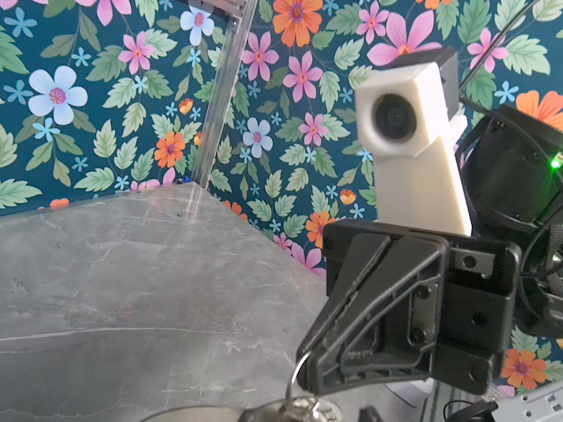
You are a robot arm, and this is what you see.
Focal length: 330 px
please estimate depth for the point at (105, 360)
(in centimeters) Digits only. 43.1
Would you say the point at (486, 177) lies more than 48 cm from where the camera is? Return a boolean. False
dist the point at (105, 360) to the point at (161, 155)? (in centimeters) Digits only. 48.6
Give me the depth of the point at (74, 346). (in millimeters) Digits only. 435
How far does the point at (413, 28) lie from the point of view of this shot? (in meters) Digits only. 0.608
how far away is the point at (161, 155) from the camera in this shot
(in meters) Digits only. 0.812
